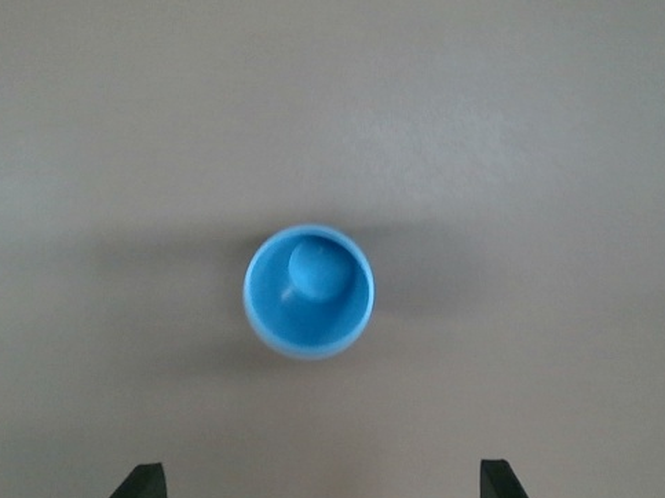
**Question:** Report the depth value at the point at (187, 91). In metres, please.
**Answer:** Estimated at 0.429 metres.

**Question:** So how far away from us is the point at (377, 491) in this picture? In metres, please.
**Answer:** The depth is 0.462 metres.

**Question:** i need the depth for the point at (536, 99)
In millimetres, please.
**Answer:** The depth is 416 millimetres.

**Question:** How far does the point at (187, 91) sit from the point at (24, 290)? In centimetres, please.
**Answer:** It comes to 21.6 centimetres.

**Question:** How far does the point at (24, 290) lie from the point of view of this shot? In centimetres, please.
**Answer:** It's 45.5 centimetres away.

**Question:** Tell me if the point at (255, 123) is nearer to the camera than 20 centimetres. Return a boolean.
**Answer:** false

